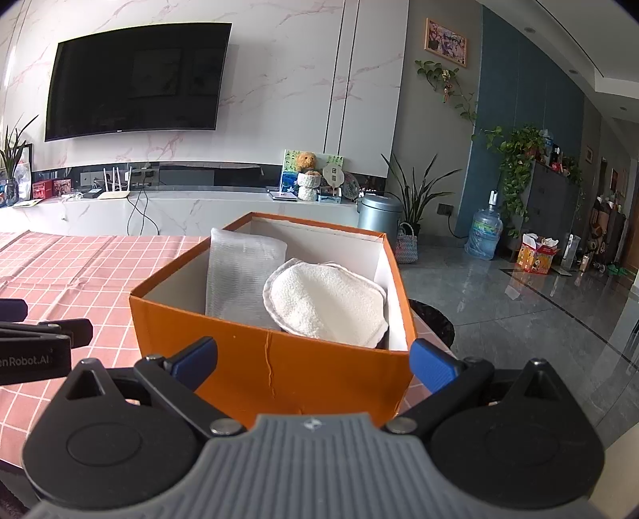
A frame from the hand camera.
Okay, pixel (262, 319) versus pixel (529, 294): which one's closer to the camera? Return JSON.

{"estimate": "pixel (262, 319)"}

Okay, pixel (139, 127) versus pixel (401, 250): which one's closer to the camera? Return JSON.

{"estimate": "pixel (139, 127)"}

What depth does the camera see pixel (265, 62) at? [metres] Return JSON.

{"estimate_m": 1.49}

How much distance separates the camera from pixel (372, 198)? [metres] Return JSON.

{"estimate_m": 1.63}

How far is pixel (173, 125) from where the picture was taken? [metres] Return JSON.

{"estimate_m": 1.42}

